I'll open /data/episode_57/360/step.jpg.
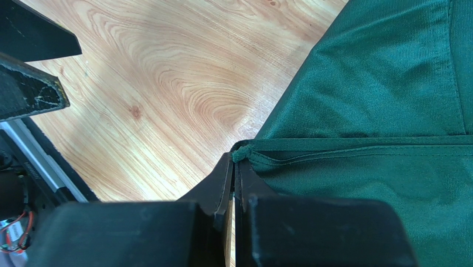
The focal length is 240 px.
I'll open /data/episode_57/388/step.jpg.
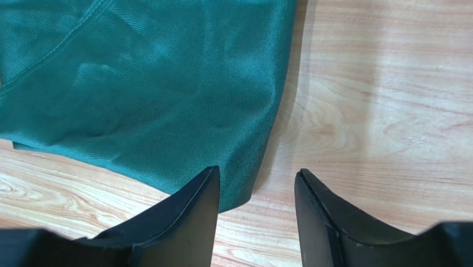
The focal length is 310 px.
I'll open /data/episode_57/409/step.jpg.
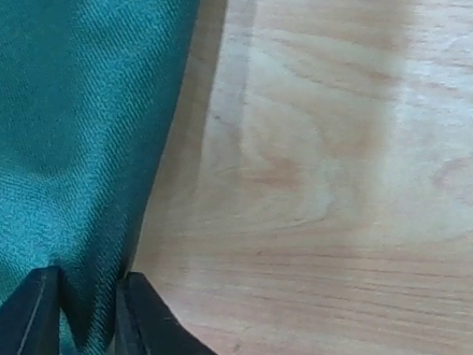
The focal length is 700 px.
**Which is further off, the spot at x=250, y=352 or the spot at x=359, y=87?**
the spot at x=250, y=352

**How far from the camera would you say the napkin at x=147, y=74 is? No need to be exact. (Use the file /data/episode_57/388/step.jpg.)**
202 mm

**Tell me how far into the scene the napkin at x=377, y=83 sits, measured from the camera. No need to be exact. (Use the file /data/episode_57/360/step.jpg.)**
156 mm

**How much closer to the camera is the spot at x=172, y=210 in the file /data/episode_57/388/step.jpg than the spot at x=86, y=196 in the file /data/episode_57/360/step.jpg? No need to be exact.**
192 mm

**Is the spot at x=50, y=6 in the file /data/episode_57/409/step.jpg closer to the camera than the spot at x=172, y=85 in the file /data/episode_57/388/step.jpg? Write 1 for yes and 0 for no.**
1

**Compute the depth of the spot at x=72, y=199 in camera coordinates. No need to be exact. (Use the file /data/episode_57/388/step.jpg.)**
260 mm

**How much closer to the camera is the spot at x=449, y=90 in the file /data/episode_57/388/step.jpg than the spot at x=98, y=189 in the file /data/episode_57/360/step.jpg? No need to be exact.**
130 mm

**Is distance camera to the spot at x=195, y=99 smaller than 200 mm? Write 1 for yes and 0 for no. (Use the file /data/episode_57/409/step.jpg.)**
1

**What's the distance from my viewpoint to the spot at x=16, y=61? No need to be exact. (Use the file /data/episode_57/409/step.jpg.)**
150 mm

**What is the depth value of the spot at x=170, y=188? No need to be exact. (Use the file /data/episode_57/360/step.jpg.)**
235 mm

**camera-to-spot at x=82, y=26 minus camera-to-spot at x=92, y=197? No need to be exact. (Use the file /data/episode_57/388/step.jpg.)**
-39 mm

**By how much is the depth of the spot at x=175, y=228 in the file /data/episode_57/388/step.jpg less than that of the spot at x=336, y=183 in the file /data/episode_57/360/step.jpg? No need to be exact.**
89 mm

